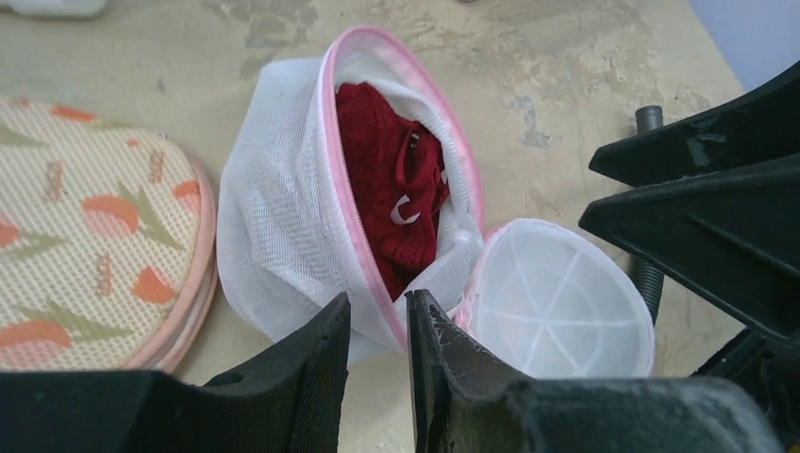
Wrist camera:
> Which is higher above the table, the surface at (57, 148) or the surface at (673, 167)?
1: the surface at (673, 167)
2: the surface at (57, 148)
1
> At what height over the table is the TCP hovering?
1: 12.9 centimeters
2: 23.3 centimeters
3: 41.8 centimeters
1
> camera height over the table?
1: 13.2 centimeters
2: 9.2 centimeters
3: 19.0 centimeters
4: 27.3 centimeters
4
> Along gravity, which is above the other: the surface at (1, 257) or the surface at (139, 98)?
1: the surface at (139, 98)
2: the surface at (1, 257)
2
